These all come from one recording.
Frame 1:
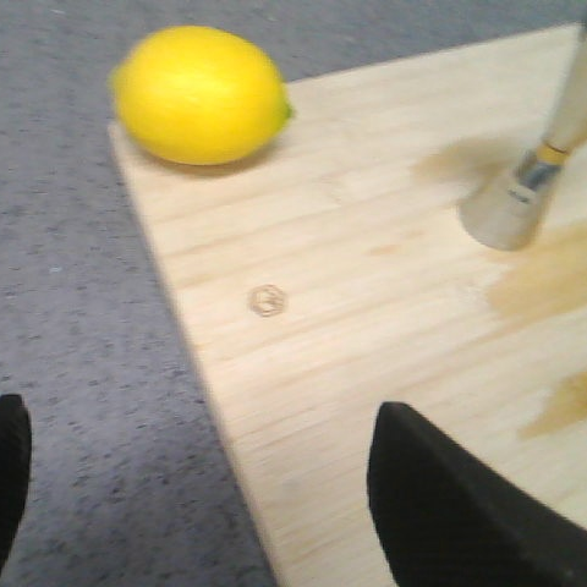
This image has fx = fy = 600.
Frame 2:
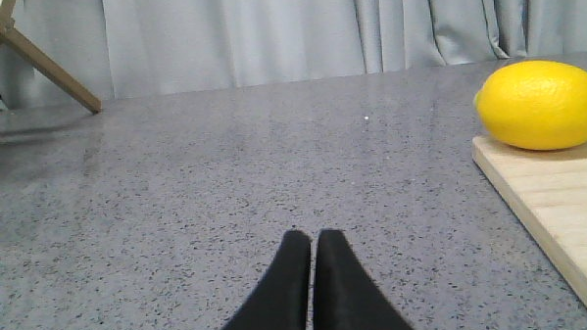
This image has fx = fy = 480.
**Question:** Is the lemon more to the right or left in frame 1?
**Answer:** Left

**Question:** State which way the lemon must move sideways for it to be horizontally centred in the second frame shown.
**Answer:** Left

